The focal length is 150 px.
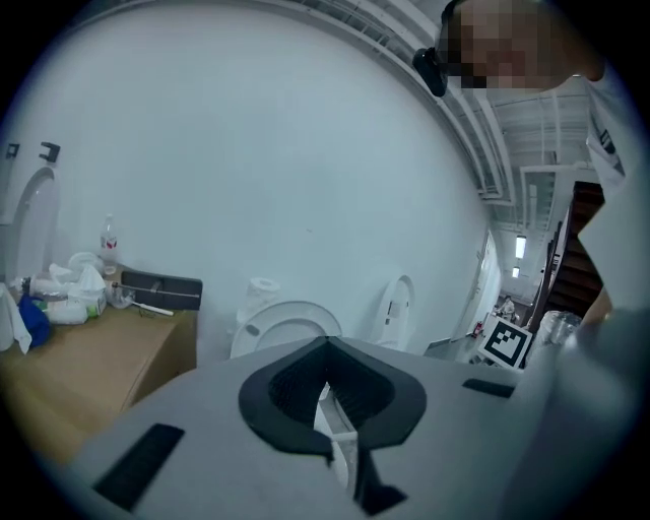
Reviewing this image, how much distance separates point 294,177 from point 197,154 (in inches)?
16.98

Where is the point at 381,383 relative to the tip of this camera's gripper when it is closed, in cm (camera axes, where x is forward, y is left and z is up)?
(-5.2, -1.8, -0.4)

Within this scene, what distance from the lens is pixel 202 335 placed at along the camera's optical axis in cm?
56.8

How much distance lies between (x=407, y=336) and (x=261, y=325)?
1053 millimetres

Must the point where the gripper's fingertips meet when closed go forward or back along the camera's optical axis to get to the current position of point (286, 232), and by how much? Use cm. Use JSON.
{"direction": "forward", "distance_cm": 55.8}

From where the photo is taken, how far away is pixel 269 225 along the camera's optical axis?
63.4 centimetres

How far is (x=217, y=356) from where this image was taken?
0.608 meters

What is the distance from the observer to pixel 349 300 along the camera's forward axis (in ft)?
2.859

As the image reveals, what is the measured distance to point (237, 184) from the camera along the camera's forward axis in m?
0.547

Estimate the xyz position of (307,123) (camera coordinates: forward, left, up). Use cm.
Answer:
(61.5, 9.0, 67.8)

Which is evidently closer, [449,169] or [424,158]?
[424,158]

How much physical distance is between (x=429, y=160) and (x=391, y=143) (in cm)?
48.7

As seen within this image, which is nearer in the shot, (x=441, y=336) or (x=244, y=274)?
(x=244, y=274)

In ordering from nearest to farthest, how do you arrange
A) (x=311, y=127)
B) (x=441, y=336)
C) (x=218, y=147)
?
(x=218, y=147), (x=311, y=127), (x=441, y=336)

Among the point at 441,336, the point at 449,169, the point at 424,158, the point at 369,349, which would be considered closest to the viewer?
the point at 369,349

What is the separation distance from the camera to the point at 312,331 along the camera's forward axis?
0.459 meters

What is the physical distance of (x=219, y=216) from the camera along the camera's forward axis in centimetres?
54.0

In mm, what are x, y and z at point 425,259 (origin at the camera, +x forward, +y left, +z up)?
(1147, -826, 1)

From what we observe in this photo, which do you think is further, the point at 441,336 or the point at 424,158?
the point at 441,336

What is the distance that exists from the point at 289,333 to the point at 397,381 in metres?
0.435

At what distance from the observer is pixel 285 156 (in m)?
0.609

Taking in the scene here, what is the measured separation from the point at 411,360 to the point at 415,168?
52.58 inches

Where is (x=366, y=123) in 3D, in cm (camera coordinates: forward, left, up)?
(74.7, -25.0, 83.8)

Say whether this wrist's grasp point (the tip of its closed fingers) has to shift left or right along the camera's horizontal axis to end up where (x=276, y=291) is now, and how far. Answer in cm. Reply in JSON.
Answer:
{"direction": "left", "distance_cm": 15.3}

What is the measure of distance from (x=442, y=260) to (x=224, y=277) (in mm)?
1728

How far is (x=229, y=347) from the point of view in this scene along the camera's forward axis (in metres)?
0.628

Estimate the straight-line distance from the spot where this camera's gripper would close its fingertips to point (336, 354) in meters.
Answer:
0.022
